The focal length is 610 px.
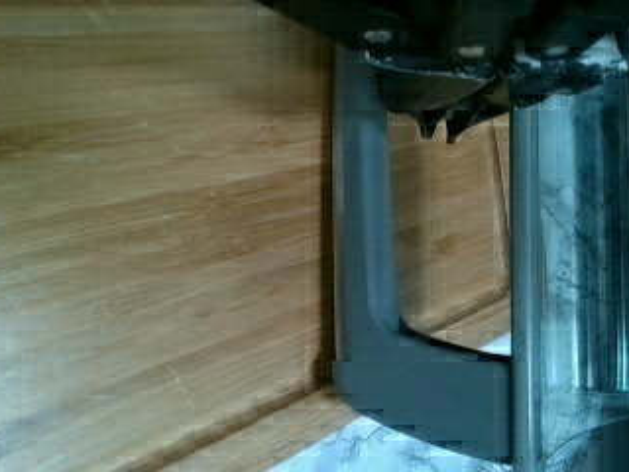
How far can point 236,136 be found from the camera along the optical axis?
18.1 cm

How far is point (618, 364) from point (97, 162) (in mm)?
262

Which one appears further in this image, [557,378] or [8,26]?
[557,378]

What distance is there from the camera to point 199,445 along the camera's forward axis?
0.550 ft

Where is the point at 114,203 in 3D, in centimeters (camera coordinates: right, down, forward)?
(-5.1, -0.8, 15.9)

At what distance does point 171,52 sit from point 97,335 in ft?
0.261

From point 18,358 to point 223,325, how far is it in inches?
2.06

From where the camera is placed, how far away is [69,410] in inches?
5.88

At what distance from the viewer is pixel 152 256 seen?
6.45 inches

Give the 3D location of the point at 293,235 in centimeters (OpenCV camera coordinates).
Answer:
(-0.6, 0.0, 19.1)

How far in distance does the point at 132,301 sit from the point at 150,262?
1.1 cm

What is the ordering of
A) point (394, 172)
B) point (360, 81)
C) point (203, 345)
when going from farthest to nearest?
point (394, 172), point (360, 81), point (203, 345)

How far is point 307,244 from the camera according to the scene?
0.635 ft

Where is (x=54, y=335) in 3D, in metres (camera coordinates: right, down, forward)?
(-0.062, 0.024, 0.148)

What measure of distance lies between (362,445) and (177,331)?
94 mm

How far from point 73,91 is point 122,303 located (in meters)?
0.055

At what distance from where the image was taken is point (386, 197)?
0.190 meters

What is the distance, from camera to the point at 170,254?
0.167 meters

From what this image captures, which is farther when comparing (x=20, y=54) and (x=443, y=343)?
(x=443, y=343)

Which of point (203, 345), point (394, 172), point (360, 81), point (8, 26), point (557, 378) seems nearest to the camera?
point (8, 26)

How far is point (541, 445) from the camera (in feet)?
0.501

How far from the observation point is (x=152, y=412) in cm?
16.1

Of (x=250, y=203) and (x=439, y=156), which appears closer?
(x=250, y=203)
